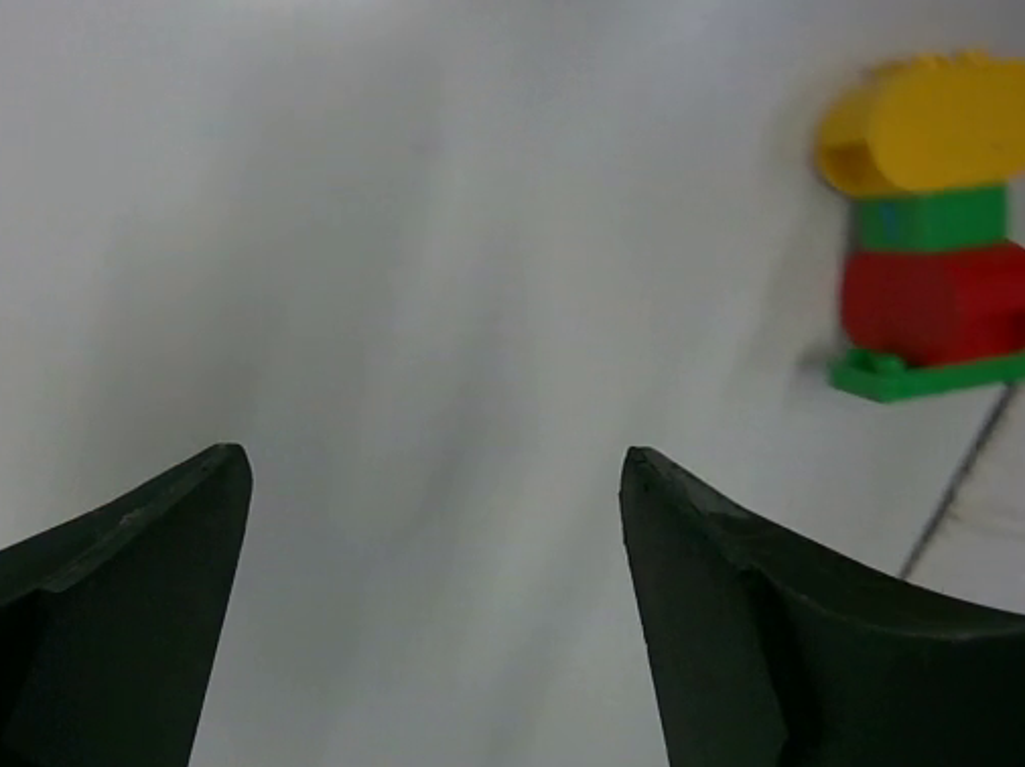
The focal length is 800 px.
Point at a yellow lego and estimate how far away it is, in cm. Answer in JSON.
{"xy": [932, 122], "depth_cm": 23.9}
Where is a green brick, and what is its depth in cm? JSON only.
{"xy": [954, 218], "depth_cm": 24.9}
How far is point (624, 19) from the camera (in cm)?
24.5
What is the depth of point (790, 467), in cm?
32.5
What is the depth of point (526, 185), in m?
0.260
